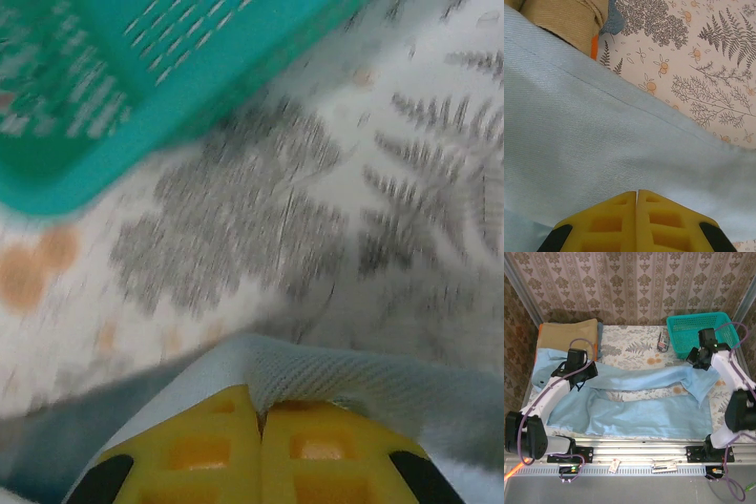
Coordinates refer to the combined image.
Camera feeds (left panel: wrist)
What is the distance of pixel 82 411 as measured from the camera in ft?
0.90

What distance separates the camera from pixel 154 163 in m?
0.24

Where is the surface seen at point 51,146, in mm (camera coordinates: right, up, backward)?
(-79, 42, -161)

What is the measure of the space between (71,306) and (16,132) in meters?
0.14

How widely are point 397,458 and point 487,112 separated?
0.18 m

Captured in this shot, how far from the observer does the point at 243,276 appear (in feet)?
0.76

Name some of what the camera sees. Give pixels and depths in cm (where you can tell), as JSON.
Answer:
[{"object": "cloth hem", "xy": [357, 379]}, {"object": "basket", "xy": [127, 94], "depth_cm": 22.4}]

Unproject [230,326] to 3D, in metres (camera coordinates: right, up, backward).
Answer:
(-0.012, -0.043, -0.236)

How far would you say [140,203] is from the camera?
0.806 ft

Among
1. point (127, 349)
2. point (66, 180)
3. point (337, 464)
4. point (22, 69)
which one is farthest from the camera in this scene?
point (127, 349)

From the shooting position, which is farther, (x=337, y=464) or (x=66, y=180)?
(x=66, y=180)

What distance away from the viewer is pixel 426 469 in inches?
2.30

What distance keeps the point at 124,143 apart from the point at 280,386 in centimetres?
9.5

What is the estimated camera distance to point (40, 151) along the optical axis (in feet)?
0.51

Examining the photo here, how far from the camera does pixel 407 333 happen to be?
0.21 metres

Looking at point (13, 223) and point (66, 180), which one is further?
point (13, 223)

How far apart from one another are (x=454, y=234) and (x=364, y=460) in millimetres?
162

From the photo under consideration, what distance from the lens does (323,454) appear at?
7.1 centimetres
